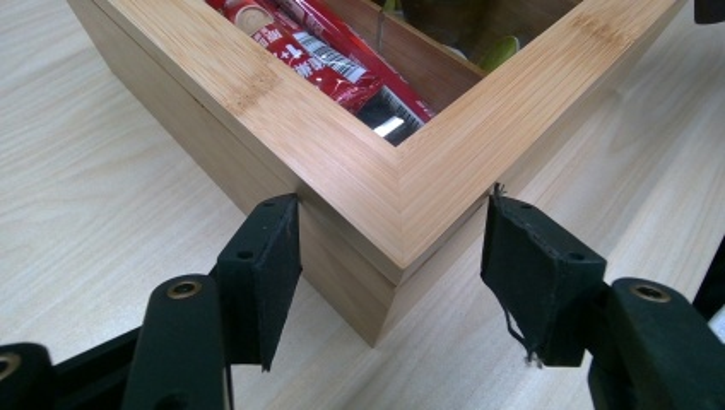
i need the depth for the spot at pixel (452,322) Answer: It's roughly 6.3 inches from the lens.
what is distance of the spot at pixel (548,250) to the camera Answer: 2.7 inches or so.
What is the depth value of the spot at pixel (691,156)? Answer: Depth: 8.4 inches.
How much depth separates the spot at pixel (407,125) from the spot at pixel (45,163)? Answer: Roughly 2.1 inches farther from the camera.
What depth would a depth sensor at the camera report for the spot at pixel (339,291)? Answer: The camera is 5.0 inches from the spot at pixel (339,291).
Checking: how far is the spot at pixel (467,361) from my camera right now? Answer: About 6.0 inches from the camera.
